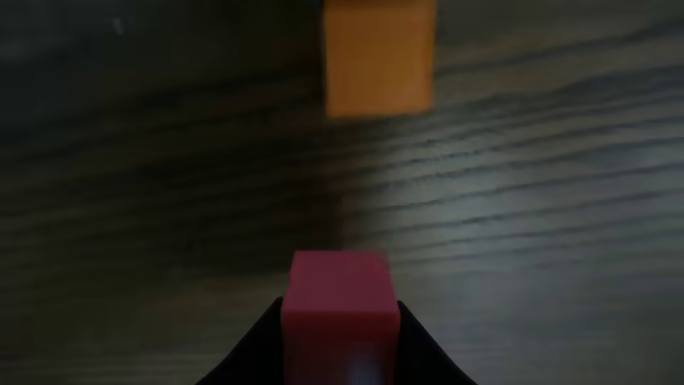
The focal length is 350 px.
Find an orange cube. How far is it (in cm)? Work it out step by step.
Position in the image: (381, 54)
Edges: (325, 59), (433, 59)
Span in the image = 433 - 325 = 108 px
Real span ~ 2.6 cm
Depth = focal length * real span / span in the image = 350 * 2.6 / 108 = 8.4 cm
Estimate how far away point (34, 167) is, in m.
0.113
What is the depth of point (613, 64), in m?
0.109
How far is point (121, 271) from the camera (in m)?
0.126
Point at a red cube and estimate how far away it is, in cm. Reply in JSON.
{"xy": [341, 294], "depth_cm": 8.0}
